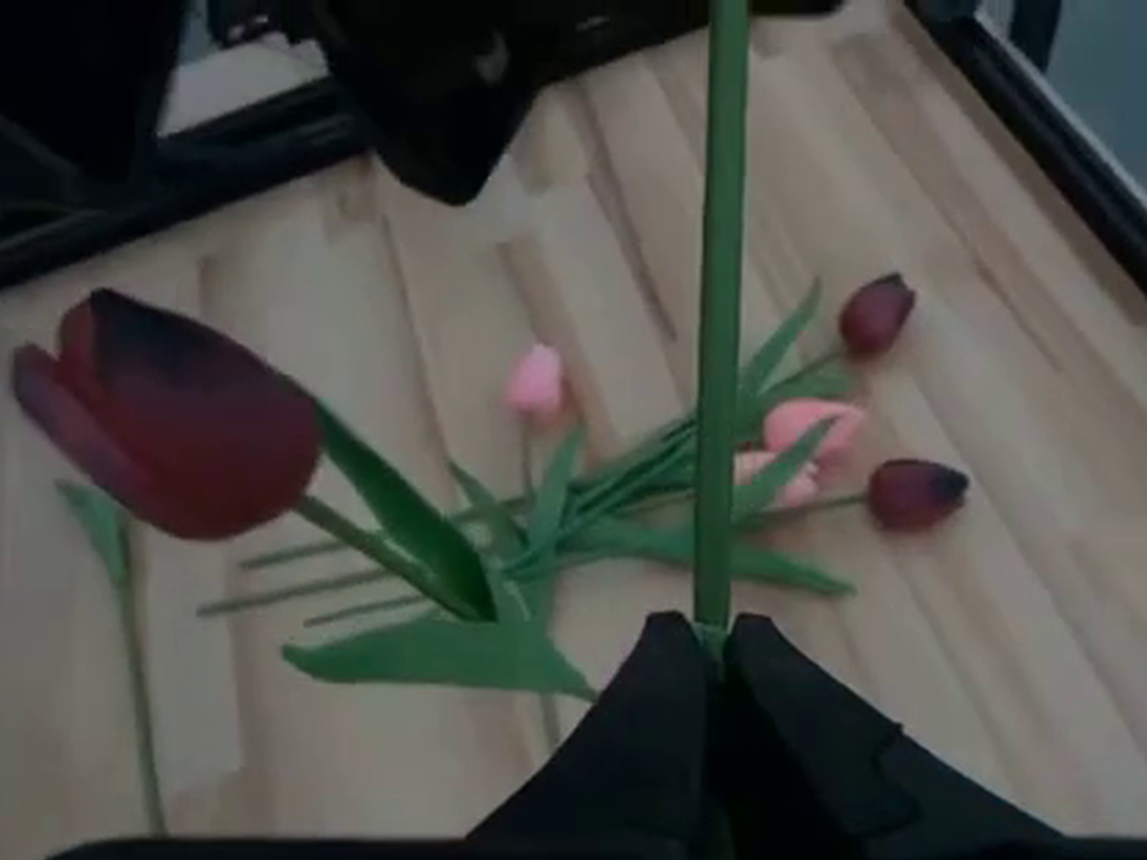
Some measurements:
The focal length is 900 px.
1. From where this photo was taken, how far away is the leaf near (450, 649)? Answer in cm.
That's 20.0 centimeters.
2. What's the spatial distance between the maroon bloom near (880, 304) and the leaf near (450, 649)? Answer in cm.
That's roughly 34.6 centimeters.
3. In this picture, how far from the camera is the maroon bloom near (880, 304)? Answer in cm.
It's about 46.8 centimeters away.
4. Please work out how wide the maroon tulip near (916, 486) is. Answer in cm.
About 4.5 centimeters, judging by the image.
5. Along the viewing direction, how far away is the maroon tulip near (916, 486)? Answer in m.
Maybe 0.422 meters.
